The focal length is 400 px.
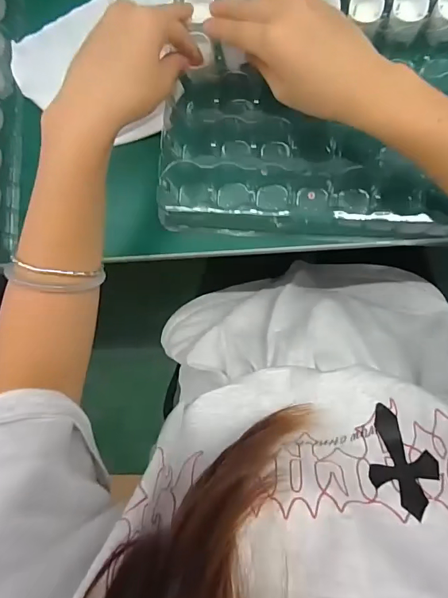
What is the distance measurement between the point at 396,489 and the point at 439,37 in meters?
0.365

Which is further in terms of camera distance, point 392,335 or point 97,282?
point 392,335

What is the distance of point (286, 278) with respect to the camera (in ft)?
1.621

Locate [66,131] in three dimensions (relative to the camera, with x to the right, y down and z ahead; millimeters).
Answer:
(-100, -108, 256)

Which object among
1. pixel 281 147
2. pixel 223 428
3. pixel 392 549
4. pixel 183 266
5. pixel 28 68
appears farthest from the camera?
pixel 183 266

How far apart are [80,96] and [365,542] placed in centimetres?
30.1

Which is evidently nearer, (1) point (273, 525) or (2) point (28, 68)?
(1) point (273, 525)

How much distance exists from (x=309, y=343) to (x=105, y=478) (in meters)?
0.213

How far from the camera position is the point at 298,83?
0.865ft

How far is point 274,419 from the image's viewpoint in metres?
0.267

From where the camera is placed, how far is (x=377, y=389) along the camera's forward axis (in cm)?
26.7

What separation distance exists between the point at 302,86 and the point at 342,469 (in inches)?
9.94

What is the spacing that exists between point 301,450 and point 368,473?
43 millimetres

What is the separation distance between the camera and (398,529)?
0.200 m

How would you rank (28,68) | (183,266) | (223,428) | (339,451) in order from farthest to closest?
(183,266)
(28,68)
(223,428)
(339,451)

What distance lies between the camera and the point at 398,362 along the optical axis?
0.385 meters

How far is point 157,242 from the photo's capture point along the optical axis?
418mm

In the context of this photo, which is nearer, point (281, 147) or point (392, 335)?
point (281, 147)

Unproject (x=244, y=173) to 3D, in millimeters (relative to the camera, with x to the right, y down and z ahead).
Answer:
(20, -115, 355)

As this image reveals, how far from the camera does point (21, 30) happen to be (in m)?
0.408

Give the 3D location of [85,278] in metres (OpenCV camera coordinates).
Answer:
(-0.099, -0.016, 0.295)

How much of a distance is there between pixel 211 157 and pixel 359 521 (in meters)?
0.298

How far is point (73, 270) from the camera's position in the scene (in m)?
0.285
